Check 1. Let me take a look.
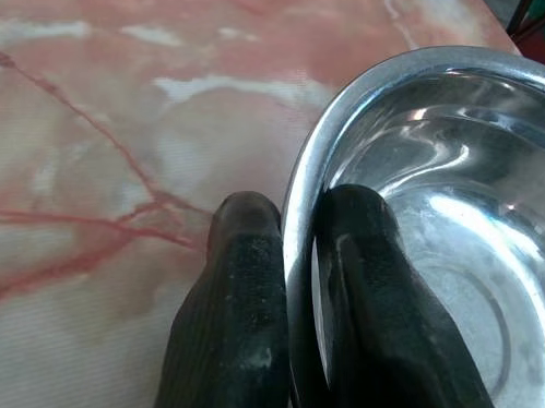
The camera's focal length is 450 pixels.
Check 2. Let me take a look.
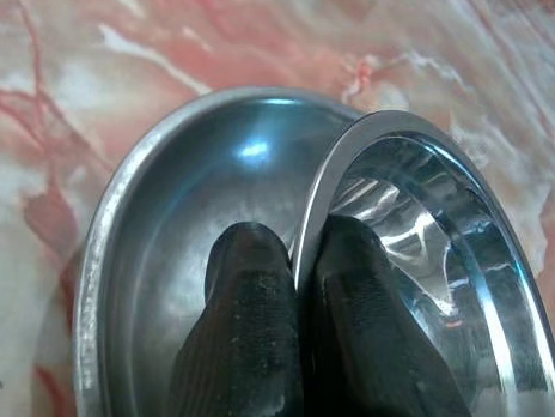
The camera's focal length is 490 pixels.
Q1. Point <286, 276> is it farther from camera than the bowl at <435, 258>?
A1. No

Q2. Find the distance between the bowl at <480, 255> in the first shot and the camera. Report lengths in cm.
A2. 15.0cm

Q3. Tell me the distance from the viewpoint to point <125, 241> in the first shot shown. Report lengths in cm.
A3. 12.8cm

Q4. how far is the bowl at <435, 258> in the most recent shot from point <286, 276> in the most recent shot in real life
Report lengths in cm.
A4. 11.9cm

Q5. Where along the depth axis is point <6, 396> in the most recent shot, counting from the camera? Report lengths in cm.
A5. 11.5cm

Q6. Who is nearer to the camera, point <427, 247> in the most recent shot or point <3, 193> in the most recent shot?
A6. Point <3, 193> in the most recent shot

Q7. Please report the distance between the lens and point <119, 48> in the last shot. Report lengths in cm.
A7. 19.4cm

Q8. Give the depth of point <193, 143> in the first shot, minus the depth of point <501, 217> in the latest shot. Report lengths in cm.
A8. -2.9cm

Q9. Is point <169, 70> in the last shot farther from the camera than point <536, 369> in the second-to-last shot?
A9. Yes

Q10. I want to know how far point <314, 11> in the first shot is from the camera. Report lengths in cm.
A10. 20.1cm

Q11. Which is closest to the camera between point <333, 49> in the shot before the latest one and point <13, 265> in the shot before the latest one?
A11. Point <13, 265> in the shot before the latest one

